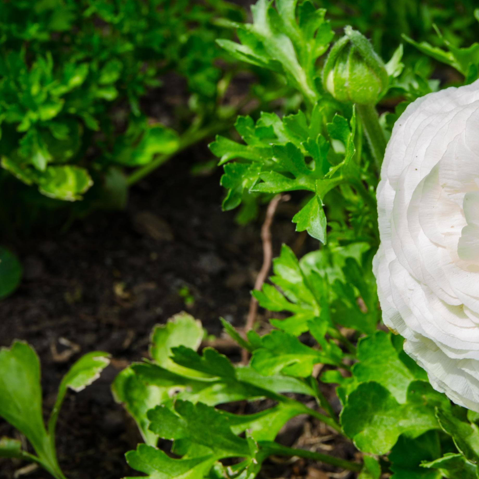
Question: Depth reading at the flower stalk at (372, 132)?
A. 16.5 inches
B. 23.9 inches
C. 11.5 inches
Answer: C

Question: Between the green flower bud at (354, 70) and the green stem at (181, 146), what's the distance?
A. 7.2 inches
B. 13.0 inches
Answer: A

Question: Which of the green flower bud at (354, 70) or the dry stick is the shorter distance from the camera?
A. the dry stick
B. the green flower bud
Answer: B

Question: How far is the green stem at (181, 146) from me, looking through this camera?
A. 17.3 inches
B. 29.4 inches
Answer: A

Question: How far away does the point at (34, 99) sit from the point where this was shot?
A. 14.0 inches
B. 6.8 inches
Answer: A

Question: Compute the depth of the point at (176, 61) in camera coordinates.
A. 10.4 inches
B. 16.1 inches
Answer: B

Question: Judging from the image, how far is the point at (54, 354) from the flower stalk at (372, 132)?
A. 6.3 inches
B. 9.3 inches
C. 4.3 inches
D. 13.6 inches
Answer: A

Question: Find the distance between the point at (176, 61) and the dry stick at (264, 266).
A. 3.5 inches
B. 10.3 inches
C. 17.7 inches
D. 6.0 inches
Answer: A

